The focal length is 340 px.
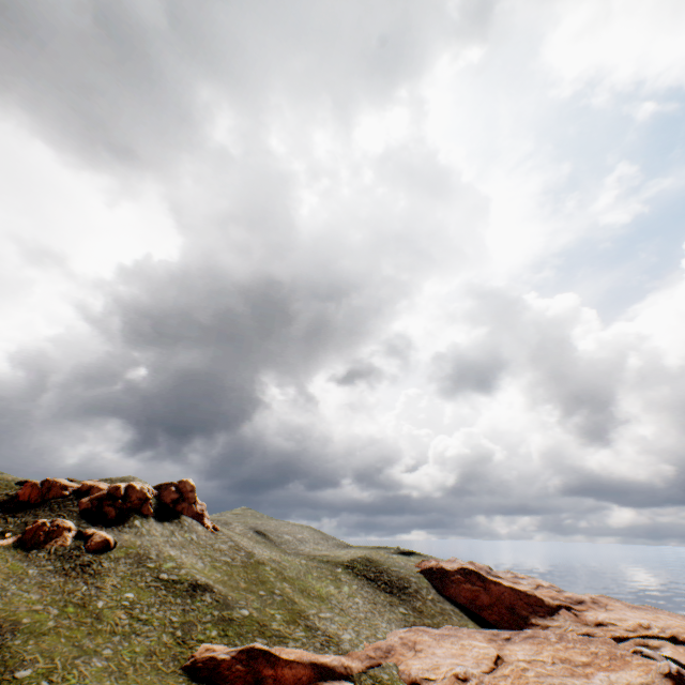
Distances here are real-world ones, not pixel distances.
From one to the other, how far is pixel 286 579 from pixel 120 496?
106 ft

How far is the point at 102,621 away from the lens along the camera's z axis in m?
37.6

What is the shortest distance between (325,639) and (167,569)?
2459 cm

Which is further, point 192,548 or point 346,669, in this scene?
point 192,548

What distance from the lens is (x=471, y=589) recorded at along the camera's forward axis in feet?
219

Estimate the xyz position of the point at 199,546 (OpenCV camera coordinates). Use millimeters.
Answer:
(-25331, 36147, 60719)

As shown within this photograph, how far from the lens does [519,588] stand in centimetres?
6675

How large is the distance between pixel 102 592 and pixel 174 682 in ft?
53.5

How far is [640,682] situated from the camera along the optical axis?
3903 cm

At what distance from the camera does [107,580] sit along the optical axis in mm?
44250

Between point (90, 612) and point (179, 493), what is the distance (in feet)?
104

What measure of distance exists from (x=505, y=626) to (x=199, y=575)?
5381cm

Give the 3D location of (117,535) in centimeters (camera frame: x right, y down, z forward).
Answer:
(-3546, 3041, 5391)

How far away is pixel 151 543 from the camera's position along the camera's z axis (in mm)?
54969

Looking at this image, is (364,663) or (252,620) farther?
(252,620)

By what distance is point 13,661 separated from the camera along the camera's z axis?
29.6 m

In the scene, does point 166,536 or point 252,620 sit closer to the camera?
point 252,620

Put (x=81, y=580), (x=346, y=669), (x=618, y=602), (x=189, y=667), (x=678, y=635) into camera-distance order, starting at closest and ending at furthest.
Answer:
(x=189, y=667)
(x=346, y=669)
(x=81, y=580)
(x=678, y=635)
(x=618, y=602)

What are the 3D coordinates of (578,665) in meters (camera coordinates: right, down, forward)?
(30.38, 41.54, 44.09)

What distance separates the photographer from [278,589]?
54312 millimetres

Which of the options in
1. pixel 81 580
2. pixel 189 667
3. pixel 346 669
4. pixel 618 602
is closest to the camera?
pixel 189 667

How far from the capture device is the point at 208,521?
71188 mm

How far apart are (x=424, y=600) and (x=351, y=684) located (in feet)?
95.5
